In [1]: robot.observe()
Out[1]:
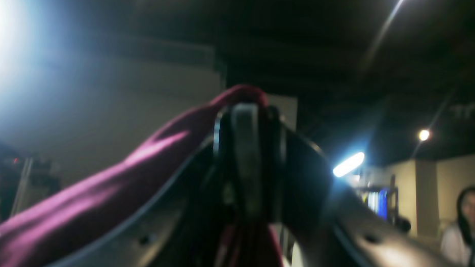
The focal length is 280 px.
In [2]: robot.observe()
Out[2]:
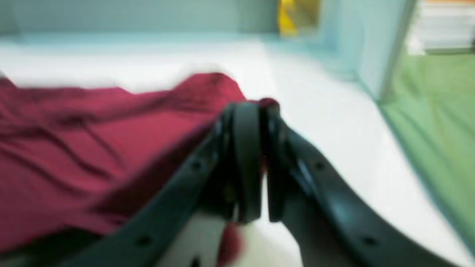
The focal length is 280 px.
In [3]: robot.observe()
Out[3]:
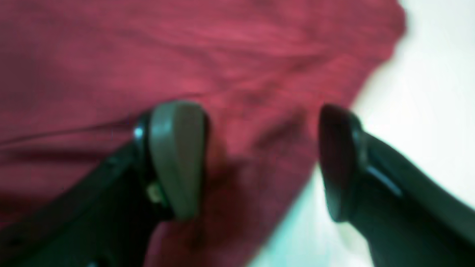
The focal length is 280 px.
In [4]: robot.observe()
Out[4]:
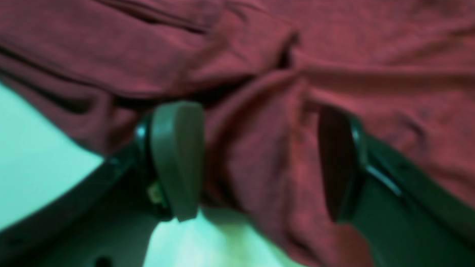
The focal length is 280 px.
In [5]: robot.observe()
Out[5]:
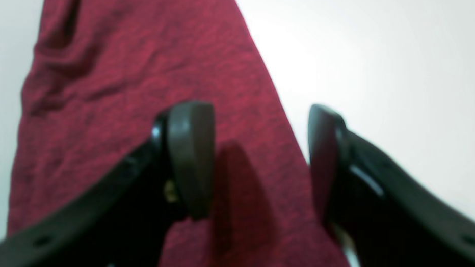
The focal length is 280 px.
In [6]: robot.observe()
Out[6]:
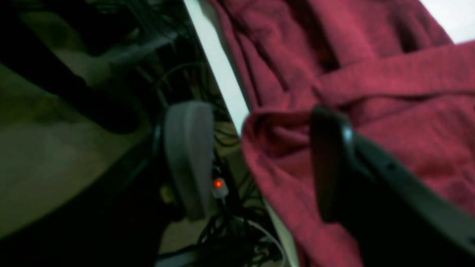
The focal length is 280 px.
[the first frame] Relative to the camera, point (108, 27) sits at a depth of 243 cm.
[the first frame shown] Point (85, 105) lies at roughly 260 cm from the camera.
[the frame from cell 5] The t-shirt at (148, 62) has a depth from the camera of 17 cm.
